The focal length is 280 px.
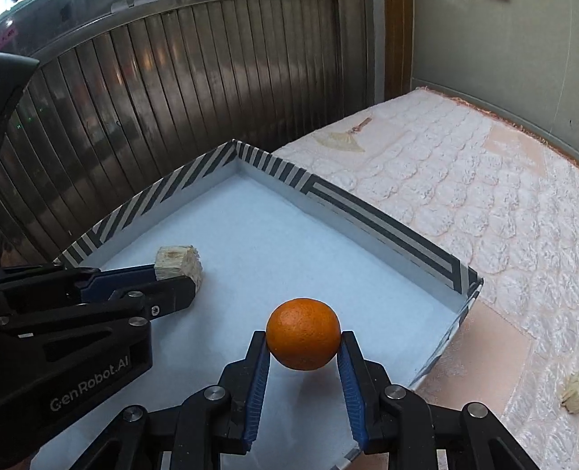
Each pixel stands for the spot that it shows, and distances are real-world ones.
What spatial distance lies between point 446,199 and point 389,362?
157 millimetres

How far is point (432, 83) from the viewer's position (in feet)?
1.816

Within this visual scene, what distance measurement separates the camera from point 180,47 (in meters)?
0.275

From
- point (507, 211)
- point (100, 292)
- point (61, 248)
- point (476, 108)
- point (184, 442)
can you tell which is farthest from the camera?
point (476, 108)

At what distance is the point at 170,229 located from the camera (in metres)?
0.216

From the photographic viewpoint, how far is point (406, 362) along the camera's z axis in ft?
0.402

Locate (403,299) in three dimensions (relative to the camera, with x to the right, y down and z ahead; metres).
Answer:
(0.067, 0.037, 0.149)

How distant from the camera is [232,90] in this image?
1.194 ft

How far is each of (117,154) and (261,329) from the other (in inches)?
11.48

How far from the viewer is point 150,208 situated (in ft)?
0.694

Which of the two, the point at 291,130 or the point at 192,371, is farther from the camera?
the point at 291,130

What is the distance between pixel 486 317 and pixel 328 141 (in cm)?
23.7

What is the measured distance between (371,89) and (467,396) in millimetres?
649

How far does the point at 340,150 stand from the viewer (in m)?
0.280

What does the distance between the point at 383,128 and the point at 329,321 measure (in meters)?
0.293

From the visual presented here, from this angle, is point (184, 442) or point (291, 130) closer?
point (184, 442)

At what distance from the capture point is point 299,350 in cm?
9.9

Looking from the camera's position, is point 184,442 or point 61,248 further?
point 61,248

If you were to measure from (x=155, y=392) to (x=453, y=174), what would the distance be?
307 millimetres

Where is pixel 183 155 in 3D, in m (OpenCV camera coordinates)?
(-0.151, -0.117, 0.363)

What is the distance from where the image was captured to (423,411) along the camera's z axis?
5.8 centimetres

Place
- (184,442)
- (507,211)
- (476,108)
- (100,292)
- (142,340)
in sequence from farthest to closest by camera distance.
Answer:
(476,108)
(507,211)
(100,292)
(142,340)
(184,442)

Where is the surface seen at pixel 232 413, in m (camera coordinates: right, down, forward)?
(-0.017, 0.049, 0.064)
